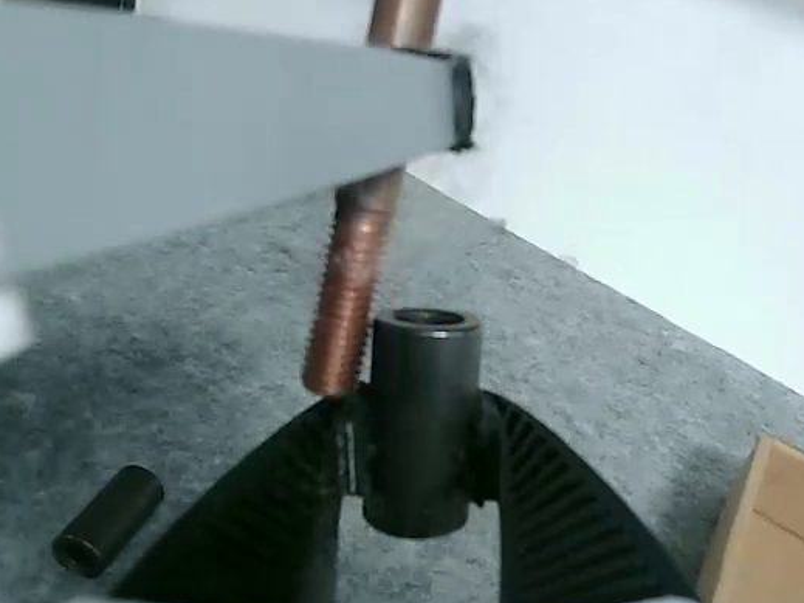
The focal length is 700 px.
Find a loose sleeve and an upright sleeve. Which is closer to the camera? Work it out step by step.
Loose sleeve: at (107, 520), depth ≈ 22.8 cm
Upright sleeve: at (422, 403), depth ≈ 11.8 cm
Comparison: 11.8 < 22.8
Answer: upright sleeve
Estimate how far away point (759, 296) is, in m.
0.455
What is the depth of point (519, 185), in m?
0.526
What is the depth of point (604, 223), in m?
0.498
